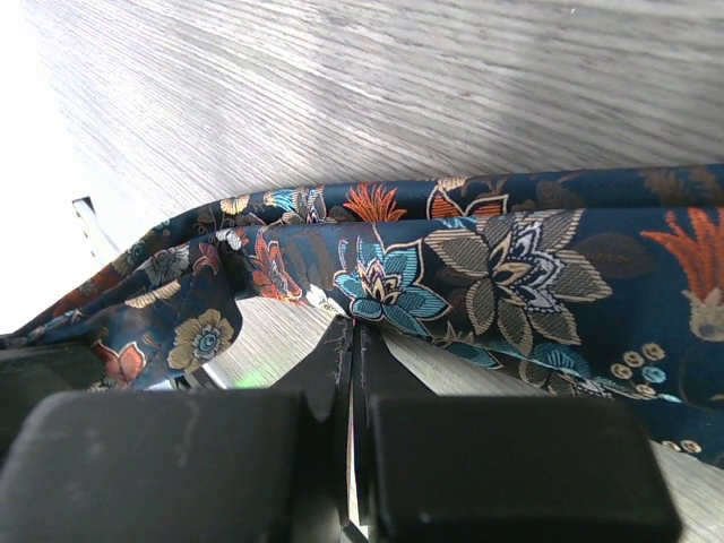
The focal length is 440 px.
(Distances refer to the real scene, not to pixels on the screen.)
How much distance lies between pixel column 145, row 155 and pixel column 398, row 20, point to point?
Answer:
~20.3 centimeters
How much distance lies between pixel column 180, row 255 and pixel column 307, row 293, point to point?
Answer:
~5.8 centimeters
How much distance lies between pixel column 501, row 398 and pixel column 246, row 162, point to point?
Answer:
~15.1 centimeters
